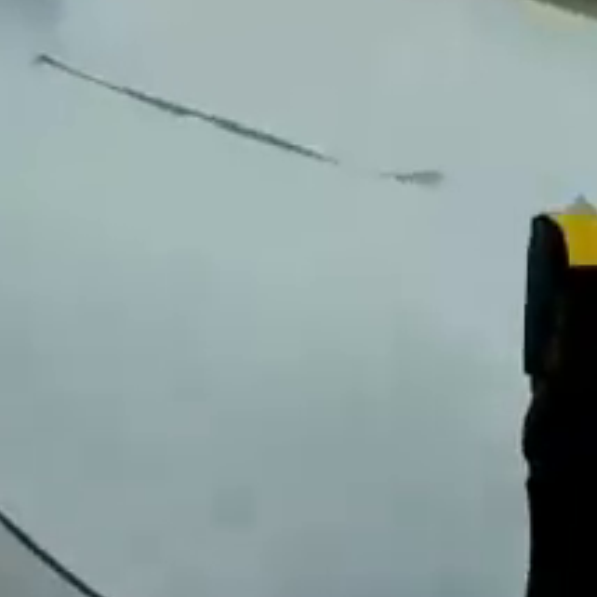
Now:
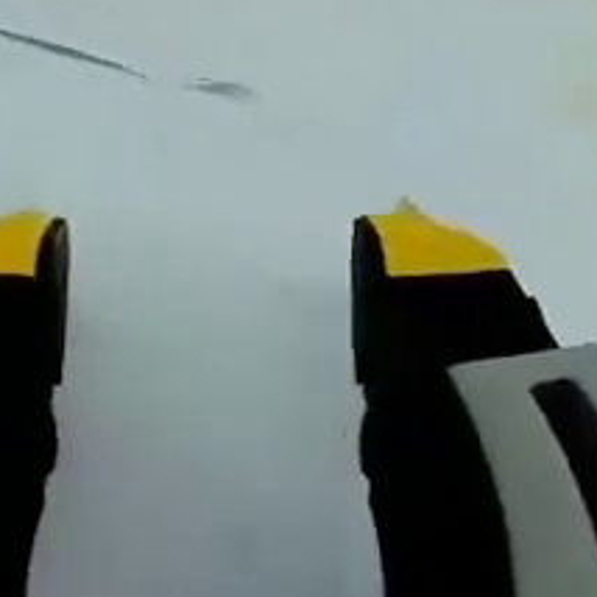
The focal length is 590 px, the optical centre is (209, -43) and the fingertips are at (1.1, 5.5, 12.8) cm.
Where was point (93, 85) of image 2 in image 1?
[276, 165]
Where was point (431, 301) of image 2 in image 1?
out of view
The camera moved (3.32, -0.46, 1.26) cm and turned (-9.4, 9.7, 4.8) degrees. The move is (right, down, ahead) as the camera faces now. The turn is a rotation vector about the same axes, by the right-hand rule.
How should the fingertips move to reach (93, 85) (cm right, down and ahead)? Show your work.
Same point in image 1: (276, 165)
Lens distortion: too large to triangulate
Depth by eye ≈ 19.0 cm
Right of the camera ≈ -3.9 cm
Down from the camera ≈ 4.3 cm
From the fingertips = (right, down, depth) − fingertips = (-3.9, 4.3, 19.0) − (1.1, 5.5, 12.8) = (-5.0, -1.2, 6.2) cm
Between the fingers? no
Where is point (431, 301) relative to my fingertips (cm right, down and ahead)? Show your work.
Same point in image 1: out of view, so can't triangulate
Depth by eye ≈ 7.5 cm
Right of the camera ≈ 3.4 cm
Down from the camera ≈ 5.3 cm
From the fingertips = (right, down, depth) − fingertips = (3.4, 5.3, 7.5) − (1.1, 5.5, 12.8) = (2.3, -0.2, -5.3) cm
Between the fingers? no
